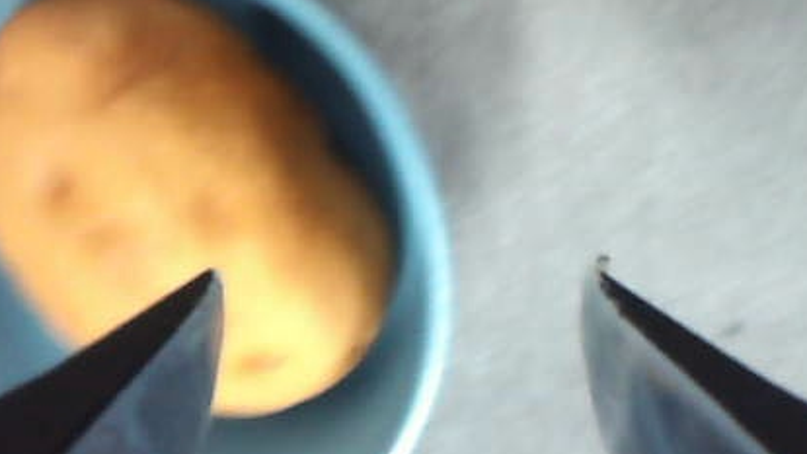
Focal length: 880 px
[request] In a left-to-right scan of the image, is the smooth orange-brown potato @ x=145, y=154 met after or before the midpoint?
a: after
b: before
[reply] b
[request] From the middle of the image, which direction, left or right, should a sideways sweep go so that it reaches the border having never met the smooth orange-brown potato @ x=145, y=154?
a: right
b: left
[reply] a
